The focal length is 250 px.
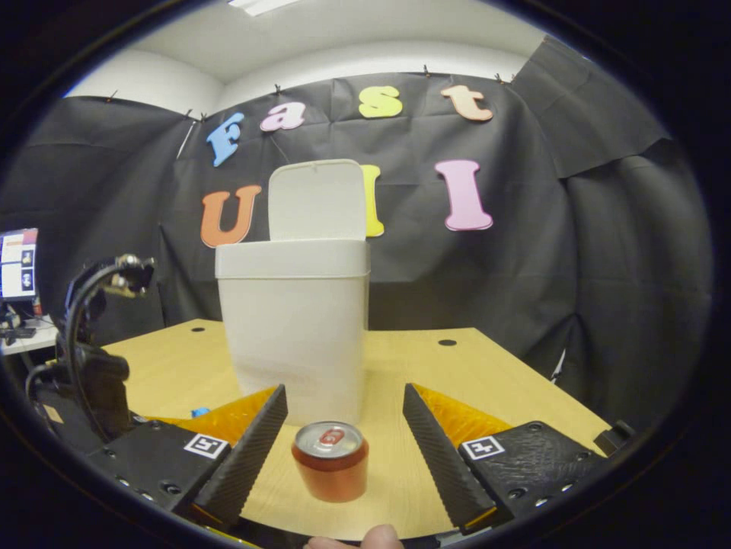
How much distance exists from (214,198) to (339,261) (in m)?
0.981

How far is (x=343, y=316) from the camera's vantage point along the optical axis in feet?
0.895

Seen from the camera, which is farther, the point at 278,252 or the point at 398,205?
the point at 398,205

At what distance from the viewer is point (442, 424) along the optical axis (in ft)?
0.295

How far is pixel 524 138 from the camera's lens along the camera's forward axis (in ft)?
2.188

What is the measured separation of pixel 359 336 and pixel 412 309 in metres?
0.530

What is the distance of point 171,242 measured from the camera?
87.8cm

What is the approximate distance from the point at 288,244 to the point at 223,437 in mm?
228

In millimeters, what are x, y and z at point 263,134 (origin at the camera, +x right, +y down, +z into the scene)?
(-459, -747, 874)

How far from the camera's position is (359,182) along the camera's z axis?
435 mm

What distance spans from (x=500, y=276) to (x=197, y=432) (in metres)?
0.863

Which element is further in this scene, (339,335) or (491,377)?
(491,377)

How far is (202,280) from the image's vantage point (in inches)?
34.77

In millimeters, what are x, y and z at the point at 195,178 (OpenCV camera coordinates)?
(-849, -571, 909)

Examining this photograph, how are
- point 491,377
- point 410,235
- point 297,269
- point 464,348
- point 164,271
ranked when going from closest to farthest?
point 297,269 → point 491,377 → point 464,348 → point 410,235 → point 164,271

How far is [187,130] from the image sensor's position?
906 millimetres

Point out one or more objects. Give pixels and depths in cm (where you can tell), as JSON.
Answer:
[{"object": "side desk", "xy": [40, 338]}, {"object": "bin", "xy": [295, 331], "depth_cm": 27.0}, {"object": "pop can", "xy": [330, 460], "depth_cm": 13.2}]

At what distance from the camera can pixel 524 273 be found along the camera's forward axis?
2.352 ft
